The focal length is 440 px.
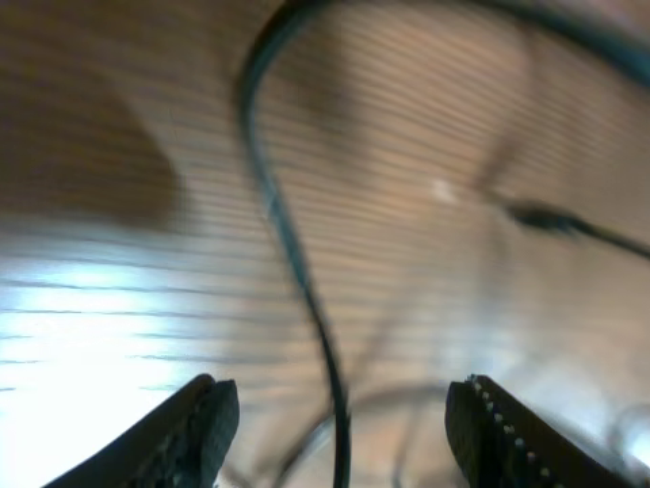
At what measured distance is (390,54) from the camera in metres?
0.133

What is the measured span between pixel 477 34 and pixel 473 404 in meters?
0.121

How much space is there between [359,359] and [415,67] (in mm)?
112

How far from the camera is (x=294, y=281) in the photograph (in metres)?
0.147

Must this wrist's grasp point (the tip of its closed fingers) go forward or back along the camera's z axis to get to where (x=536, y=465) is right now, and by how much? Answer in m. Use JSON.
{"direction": "back", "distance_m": 0.033}

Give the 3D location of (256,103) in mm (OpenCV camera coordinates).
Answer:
(-18, -37, 118)

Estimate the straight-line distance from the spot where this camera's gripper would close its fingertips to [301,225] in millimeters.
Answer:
61

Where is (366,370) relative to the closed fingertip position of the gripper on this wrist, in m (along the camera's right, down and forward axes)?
(0.014, 0.019, 0.088)

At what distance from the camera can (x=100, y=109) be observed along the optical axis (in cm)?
10.1

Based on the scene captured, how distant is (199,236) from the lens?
12.4 centimetres

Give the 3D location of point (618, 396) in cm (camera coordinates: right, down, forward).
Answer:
(26.5, 13.8, 38.2)

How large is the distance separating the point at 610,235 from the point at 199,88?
25.0 cm

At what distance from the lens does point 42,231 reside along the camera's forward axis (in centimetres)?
10.4

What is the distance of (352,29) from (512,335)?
0.185 metres

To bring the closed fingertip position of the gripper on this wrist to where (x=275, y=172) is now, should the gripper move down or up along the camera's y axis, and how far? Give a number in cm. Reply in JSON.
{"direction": "up", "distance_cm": 5.4}

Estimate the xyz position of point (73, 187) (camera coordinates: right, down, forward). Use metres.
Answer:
(-0.058, -0.013, 0.104)

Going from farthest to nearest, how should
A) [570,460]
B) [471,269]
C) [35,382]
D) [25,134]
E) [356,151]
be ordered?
1. [471,269]
2. [356,151]
3. [35,382]
4. [25,134]
5. [570,460]

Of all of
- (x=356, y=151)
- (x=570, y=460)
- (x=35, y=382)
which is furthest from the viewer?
(x=356, y=151)

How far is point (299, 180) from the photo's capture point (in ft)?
0.438

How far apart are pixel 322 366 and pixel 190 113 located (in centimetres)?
10.4

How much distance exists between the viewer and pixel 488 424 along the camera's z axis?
0.080 meters

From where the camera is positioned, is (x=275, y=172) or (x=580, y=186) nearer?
(x=275, y=172)

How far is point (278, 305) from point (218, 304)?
21mm

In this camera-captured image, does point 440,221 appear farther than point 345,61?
Yes

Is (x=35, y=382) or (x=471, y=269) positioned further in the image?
(x=471, y=269)

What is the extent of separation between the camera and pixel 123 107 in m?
0.103

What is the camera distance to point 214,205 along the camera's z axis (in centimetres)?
12.3
